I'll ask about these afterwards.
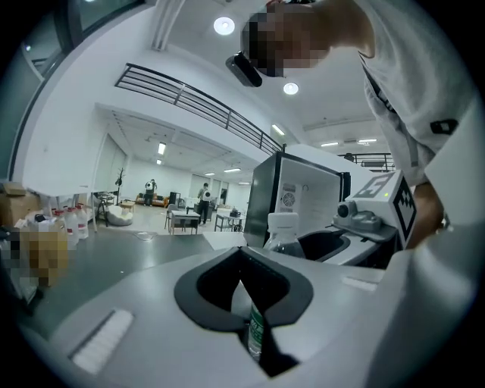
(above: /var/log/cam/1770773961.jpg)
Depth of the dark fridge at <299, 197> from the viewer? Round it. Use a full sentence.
The dark fridge at <299, 197> appears at a camera distance of 0.7 metres.
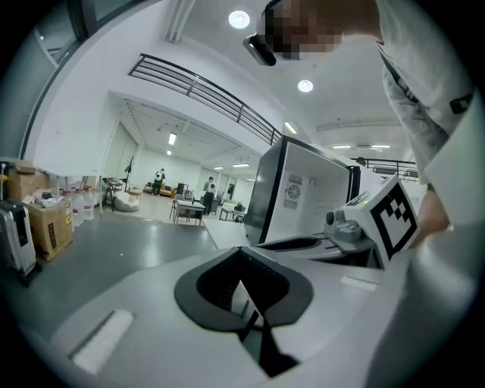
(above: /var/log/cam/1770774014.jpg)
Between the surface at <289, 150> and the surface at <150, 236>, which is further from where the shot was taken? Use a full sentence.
Between the surface at <150, 236> and the surface at <289, 150>, the one lying at greater depth is the surface at <150, 236>.
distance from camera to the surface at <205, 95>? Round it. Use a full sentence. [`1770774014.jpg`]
The z-distance from the camera to the surface at <205, 95> is 2.4 metres.
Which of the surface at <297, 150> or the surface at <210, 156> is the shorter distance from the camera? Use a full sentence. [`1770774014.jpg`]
In the depth comparison of the surface at <297, 150> and the surface at <210, 156>, the closer one is the surface at <297, 150>.
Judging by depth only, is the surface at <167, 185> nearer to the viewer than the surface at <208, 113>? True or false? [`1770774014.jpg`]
false
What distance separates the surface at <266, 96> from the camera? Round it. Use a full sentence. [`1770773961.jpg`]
The camera depth at the surface at <266, 96> is 4.1 metres.
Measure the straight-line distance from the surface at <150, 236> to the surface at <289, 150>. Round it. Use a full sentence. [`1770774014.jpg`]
The 3D distance between the surface at <150, 236> and the surface at <289, 150> comes to 2.2 metres.
